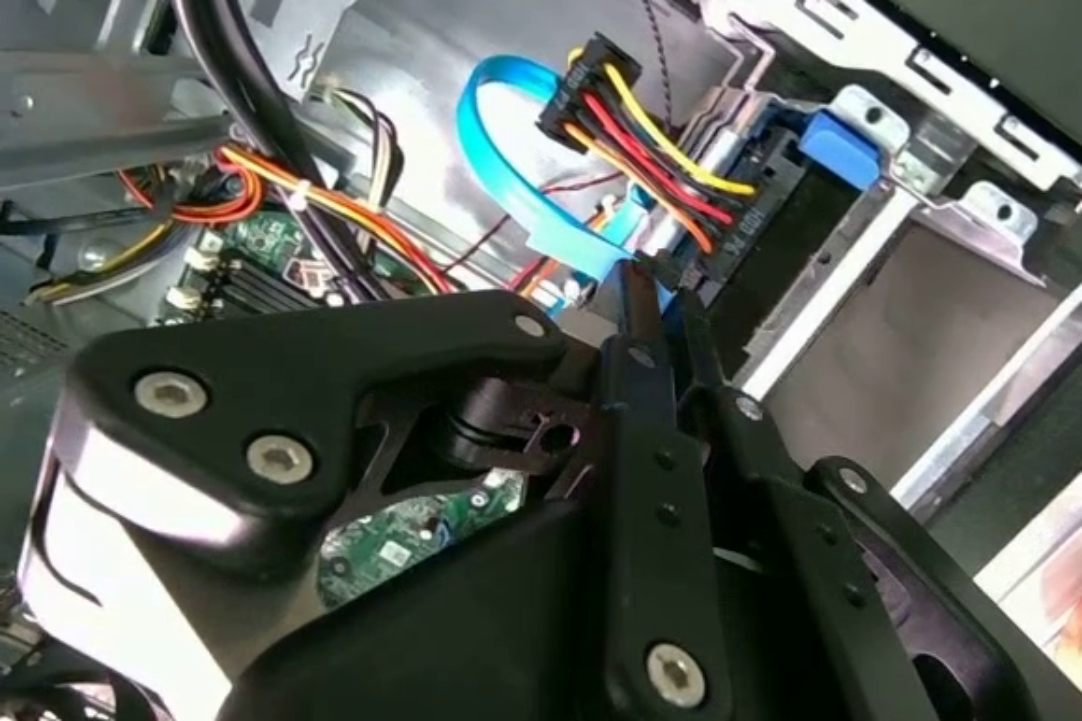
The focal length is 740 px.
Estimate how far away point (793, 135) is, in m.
0.16
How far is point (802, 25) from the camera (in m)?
0.14
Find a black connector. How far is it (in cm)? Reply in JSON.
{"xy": [587, 73], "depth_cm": 15.9}
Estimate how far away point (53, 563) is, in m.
0.07
